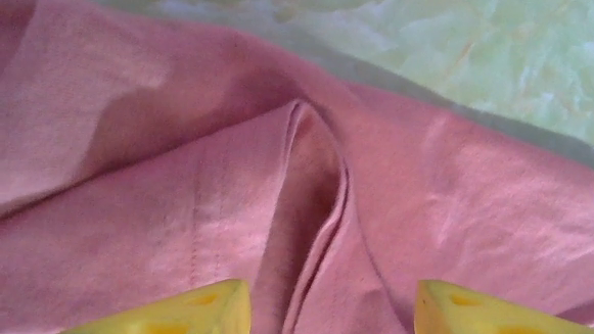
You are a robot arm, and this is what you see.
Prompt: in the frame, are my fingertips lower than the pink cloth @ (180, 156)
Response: yes

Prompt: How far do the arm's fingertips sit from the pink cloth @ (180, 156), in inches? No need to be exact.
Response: 2

